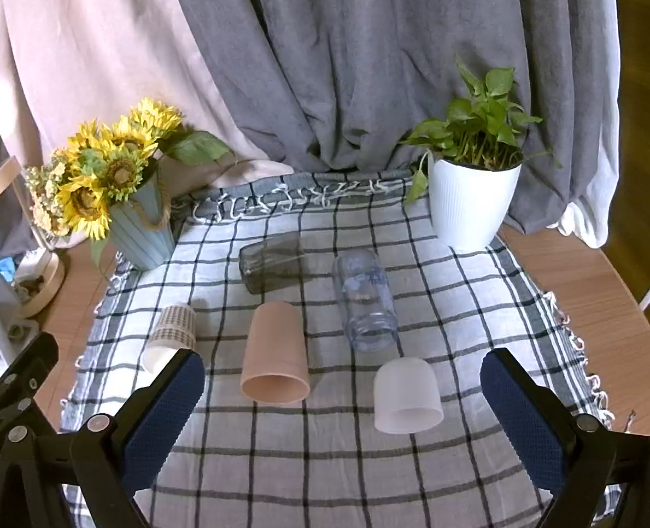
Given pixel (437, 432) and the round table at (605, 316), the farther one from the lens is the round table at (605, 316).
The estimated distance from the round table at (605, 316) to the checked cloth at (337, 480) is 43 centimetres.
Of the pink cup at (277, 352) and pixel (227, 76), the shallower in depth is the pink cup at (277, 352).
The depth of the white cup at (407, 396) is 29 centimetres.
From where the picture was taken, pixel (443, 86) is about 49 centimetres away.
